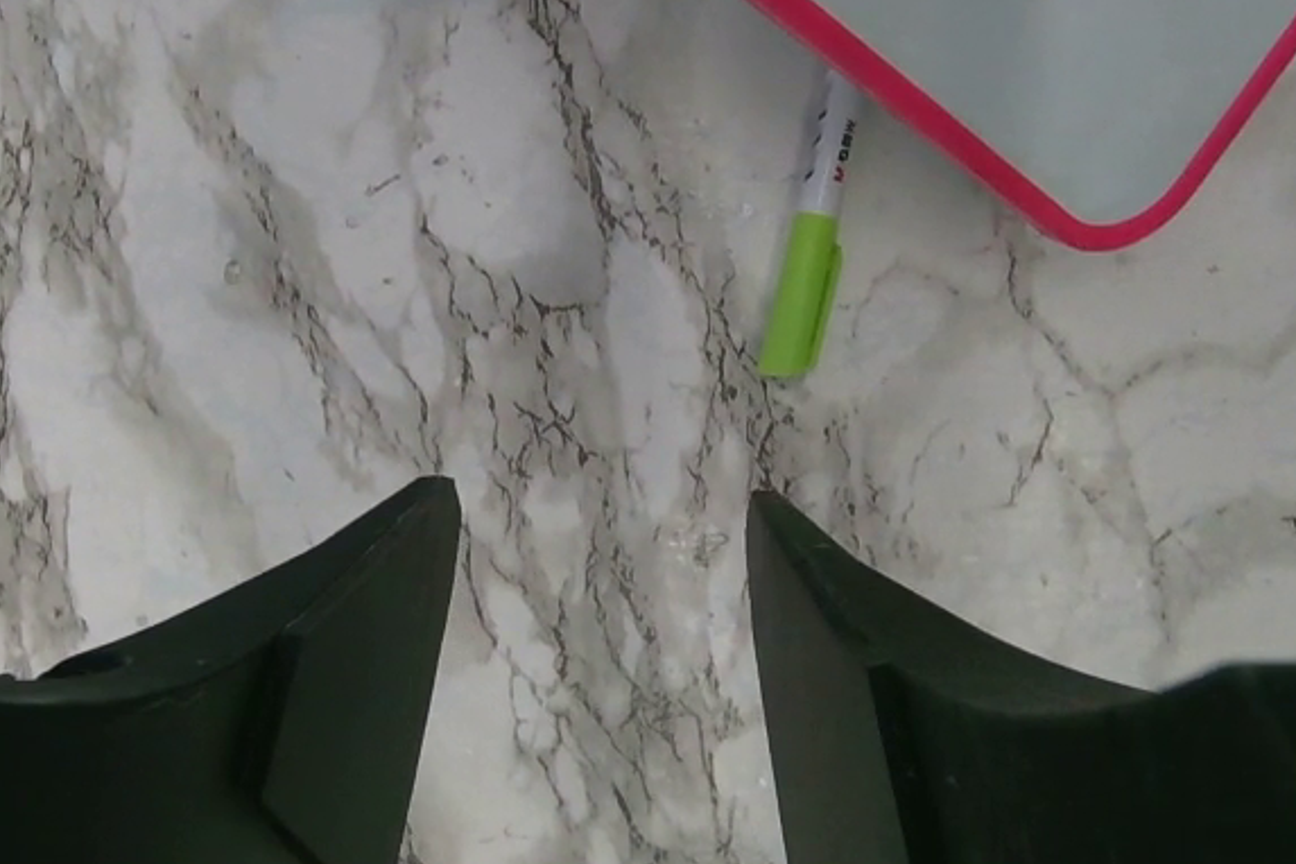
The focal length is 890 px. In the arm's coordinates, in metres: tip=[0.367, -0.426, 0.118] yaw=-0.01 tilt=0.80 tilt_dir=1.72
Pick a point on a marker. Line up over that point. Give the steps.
Marker: pixel (813, 256)
Where the gripper would land: (663, 439)
Offset right in the image ≈ 0.039 m
Offset up in the image ≈ 0.048 m
Image right, in the arm's axes = (cos(yaw), sin(yaw)) = (cos(-0.01), sin(-0.01)) = (1.000, -0.010)
Image up, in the arm's axes = (-sin(yaw), cos(yaw)) = (0.010, 1.000)
Move = offset right × image right + offset up × image up = 0.039 × (1.000, -0.010) + 0.048 × (0.010, 1.000) = (0.039, 0.048) m
New position = tip + move = (0.367, -0.426) + (0.039, 0.048) = (0.406, -0.378) m
Length of the move = √(0.039² + 0.048²) = 0.062 m
Lined up before moving (within 0.02 m)? 0.062 ≥ 0.02, so no
